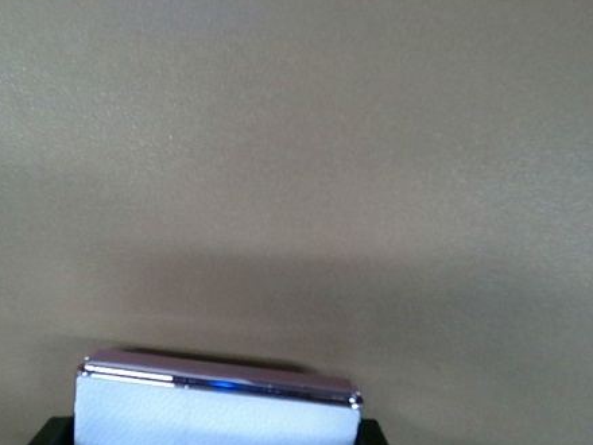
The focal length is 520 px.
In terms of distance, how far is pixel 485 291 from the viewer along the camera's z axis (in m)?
0.160

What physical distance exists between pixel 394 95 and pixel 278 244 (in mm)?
54

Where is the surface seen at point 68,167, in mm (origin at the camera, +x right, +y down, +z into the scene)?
(-65, -16, 145)

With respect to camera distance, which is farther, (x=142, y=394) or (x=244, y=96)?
(x=244, y=96)

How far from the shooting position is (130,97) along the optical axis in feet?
0.480

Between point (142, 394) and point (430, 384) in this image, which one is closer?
point (142, 394)

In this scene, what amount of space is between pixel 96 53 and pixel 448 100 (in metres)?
0.101

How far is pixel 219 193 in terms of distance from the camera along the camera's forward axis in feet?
0.492

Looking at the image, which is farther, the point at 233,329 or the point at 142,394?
the point at 233,329

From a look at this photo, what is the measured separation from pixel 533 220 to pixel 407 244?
38mm

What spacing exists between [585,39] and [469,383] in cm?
10.6

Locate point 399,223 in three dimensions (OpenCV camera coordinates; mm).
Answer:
(30, 0, 156)

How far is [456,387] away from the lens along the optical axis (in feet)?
0.526

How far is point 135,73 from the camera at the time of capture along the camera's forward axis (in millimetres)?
146

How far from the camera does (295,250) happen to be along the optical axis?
6.03 inches

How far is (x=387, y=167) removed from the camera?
0.155 metres

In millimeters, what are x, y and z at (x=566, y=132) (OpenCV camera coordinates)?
(79, -26, 161)

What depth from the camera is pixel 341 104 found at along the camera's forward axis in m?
0.153

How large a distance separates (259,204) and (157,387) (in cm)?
5.8

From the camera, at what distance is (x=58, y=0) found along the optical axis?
14.3 centimetres

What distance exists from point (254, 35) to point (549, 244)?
106 mm
